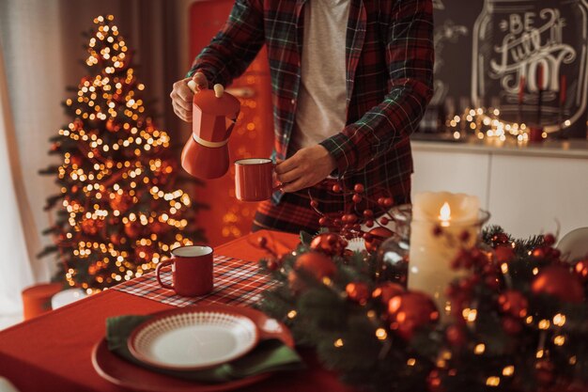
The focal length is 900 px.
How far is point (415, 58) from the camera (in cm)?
207.1
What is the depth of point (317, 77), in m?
2.300
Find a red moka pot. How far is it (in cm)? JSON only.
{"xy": [210, 133], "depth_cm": 171.4}
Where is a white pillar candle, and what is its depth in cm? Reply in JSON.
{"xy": [441, 244], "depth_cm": 131.0}
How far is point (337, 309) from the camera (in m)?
1.241
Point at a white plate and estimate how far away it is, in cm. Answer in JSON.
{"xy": [193, 339], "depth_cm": 138.8}
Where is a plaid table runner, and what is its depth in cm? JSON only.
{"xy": [225, 284], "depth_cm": 169.3}
